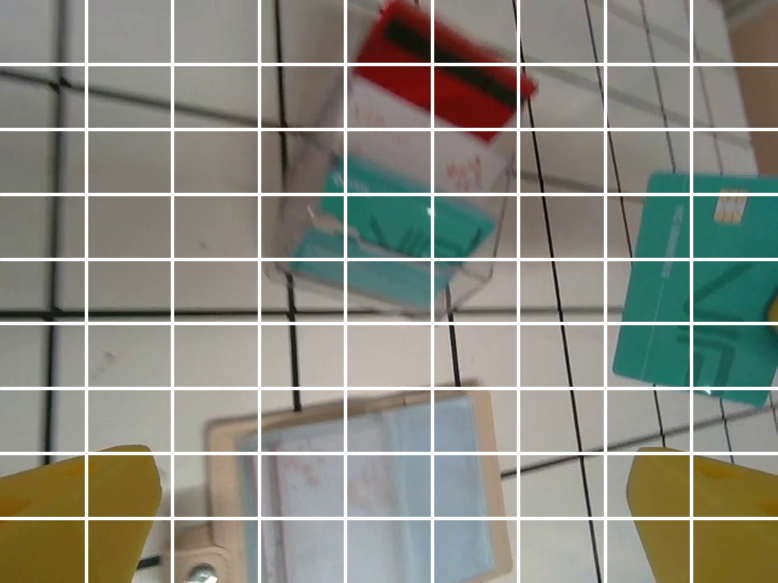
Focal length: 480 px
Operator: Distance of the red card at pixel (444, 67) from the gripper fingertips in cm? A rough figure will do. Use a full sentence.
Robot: The gap from the gripper tips to the red card at pixel (444, 67) is around 20 cm.
